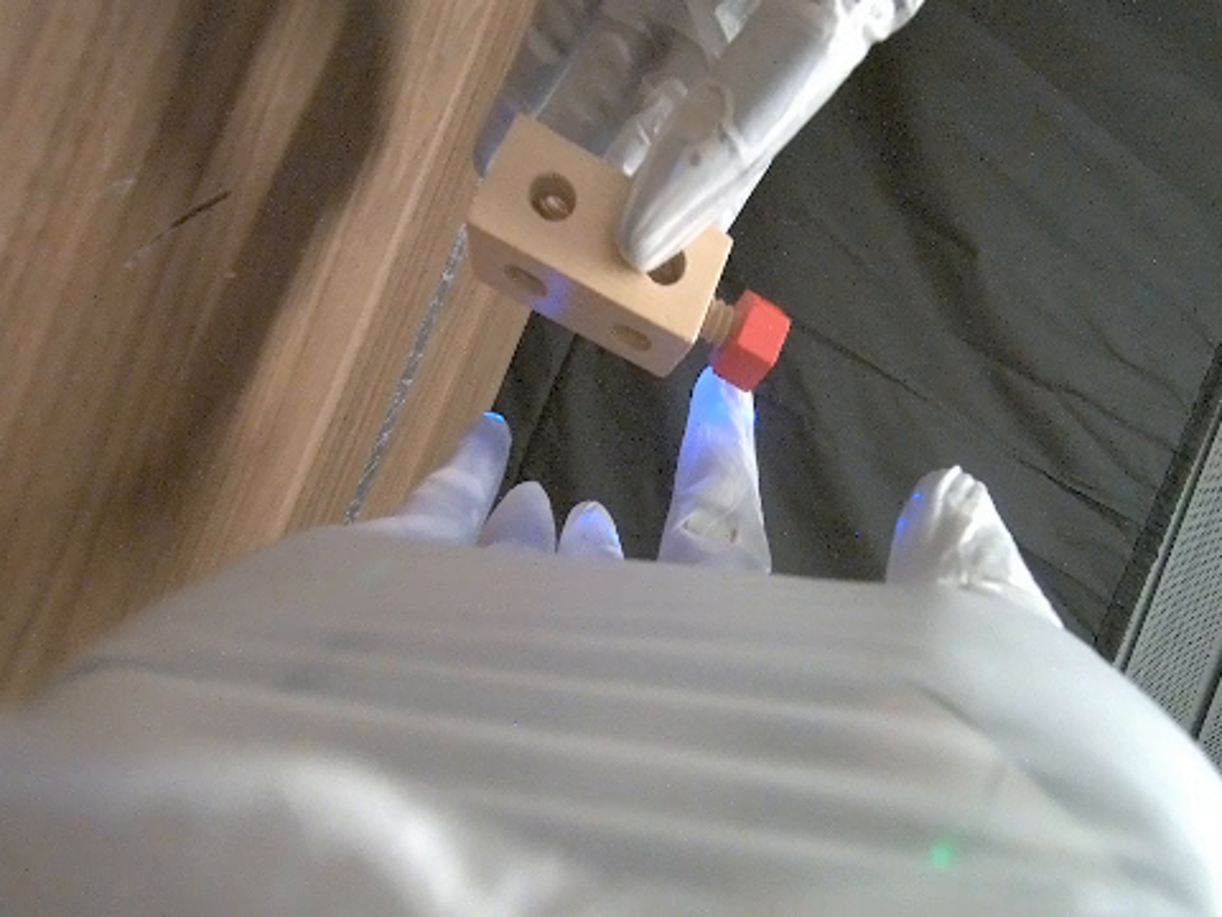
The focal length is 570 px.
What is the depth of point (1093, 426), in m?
0.701
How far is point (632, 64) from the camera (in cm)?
17.4
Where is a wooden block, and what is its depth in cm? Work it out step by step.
Pixel: (548, 205)
Opposite edges: (482, 185), (705, 313)
Apparent size = √((705 - 482)² + (313 - 185)²) = 257 px
Actual size ≈ 5.7 cm
Depth = focal length · actual size / apparent size = 570 · 5.7 / 257 = 12.6 cm
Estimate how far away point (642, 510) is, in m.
0.626
